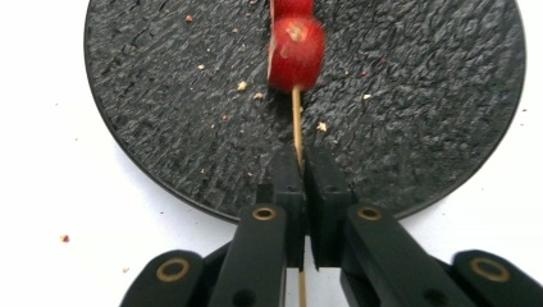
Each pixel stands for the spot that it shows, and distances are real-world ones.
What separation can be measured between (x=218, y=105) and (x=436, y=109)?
0.331ft

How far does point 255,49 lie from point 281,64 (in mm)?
48

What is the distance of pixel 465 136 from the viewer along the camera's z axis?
0.12m

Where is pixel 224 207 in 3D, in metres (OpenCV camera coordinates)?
(-0.017, 0.021, 0.106)

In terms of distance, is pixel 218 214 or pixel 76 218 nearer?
pixel 218 214

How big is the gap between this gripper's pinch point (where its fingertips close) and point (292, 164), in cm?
2.0

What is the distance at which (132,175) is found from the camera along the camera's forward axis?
0.13 meters

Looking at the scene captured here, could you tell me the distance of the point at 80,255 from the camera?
4.81 inches

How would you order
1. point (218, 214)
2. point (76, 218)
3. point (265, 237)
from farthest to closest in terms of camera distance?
1. point (76, 218)
2. point (218, 214)
3. point (265, 237)

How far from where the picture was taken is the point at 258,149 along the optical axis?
0.12 meters

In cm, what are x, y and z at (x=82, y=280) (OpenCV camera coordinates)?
(-8.2, 5.6, 11.9)

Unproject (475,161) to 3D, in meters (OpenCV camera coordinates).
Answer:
(0.084, 0.004, 0.113)

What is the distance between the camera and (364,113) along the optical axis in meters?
0.13

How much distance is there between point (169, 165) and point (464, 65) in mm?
144

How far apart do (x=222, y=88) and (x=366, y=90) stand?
71mm

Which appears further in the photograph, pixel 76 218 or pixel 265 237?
pixel 76 218

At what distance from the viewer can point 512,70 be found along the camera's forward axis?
0.413 feet

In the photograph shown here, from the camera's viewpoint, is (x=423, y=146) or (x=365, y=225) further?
(x=423, y=146)

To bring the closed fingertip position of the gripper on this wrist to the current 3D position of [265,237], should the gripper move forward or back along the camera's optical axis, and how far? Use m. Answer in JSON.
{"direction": "back", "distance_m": 0.050}

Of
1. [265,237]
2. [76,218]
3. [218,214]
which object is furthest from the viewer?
[76,218]

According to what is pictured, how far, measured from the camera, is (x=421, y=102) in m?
0.13

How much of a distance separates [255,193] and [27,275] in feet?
0.35

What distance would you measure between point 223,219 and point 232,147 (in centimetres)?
3.2

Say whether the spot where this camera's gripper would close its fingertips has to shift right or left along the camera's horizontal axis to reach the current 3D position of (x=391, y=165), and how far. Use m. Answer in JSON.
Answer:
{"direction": "right", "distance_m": 0.041}

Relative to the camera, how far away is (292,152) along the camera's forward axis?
101mm

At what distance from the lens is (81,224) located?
0.414ft

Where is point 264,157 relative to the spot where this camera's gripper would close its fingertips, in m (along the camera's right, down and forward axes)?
(-0.013, -0.005, 0.008)
